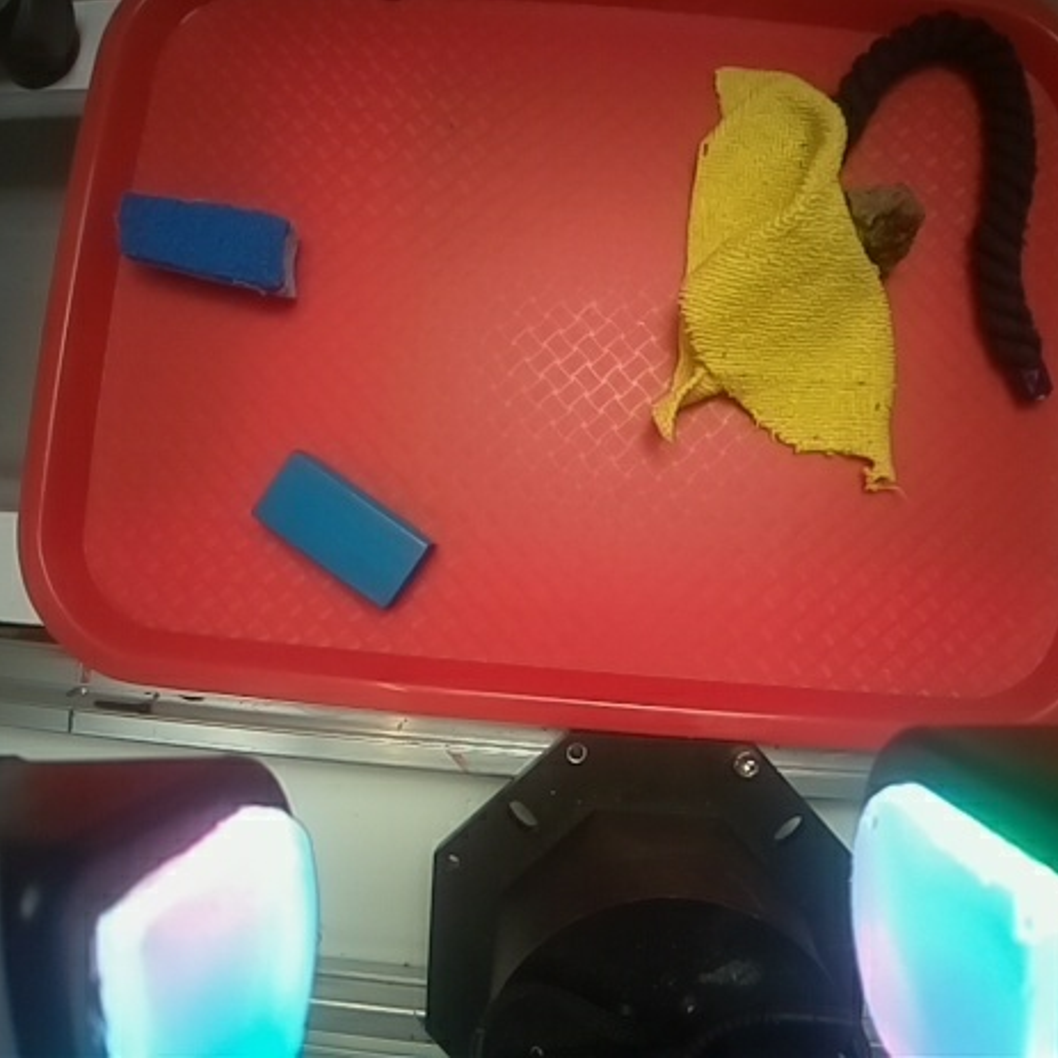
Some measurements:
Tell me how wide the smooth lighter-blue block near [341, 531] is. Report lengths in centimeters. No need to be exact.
about 3 cm
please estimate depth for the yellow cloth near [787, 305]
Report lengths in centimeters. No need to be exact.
about 28 cm
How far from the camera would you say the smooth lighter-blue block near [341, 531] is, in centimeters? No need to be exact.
about 29 cm
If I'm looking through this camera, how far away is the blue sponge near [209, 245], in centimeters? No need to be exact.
about 29 cm
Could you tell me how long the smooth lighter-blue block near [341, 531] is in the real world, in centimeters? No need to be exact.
about 7 cm
